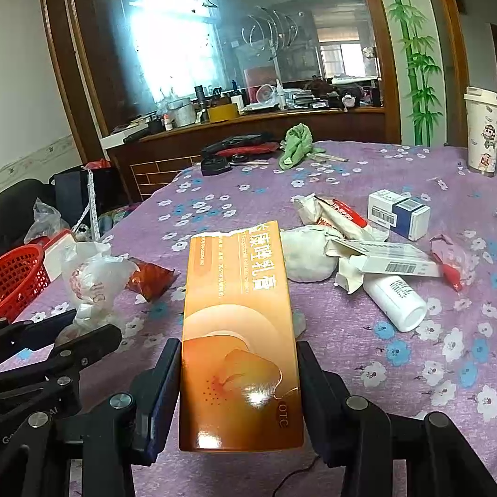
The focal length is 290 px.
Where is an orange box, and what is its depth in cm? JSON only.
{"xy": [239, 399], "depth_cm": 9.6}
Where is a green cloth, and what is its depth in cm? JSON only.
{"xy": [299, 141], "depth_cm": 58.6}
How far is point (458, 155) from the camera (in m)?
0.499
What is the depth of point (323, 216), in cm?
32.0
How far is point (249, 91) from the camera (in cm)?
89.3
